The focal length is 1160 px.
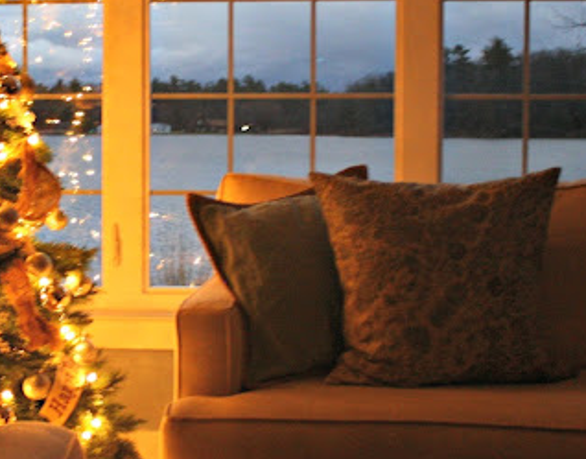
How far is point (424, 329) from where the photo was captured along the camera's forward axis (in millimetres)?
2802

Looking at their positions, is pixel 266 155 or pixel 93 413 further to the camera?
pixel 266 155

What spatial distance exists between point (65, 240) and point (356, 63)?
1257 mm

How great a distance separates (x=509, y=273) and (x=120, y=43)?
1.93 meters

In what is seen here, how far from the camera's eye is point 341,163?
427cm

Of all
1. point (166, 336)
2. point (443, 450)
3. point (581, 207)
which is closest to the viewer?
point (443, 450)

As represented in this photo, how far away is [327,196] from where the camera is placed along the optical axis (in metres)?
3.01

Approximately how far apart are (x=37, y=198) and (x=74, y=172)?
3.01ft

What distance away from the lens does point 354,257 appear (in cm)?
289

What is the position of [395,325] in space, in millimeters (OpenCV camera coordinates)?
(244, 229, 2814)

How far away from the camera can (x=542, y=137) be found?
4267 millimetres

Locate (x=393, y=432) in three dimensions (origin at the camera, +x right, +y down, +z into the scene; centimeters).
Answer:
(22, 44, 256)

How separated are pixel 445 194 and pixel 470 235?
153mm

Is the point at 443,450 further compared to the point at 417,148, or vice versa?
the point at 417,148

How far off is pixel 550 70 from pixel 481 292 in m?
1.66

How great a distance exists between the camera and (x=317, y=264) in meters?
2.99

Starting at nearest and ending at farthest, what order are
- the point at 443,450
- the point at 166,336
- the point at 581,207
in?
the point at 443,450 < the point at 581,207 < the point at 166,336

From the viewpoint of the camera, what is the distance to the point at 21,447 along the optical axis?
86.7 inches

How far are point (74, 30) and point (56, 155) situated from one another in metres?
0.47

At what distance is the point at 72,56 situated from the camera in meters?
4.26

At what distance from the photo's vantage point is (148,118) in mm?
4226

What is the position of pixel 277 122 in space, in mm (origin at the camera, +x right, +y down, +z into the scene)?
(-58, -395, 4288)

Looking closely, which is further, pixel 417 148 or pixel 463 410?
pixel 417 148
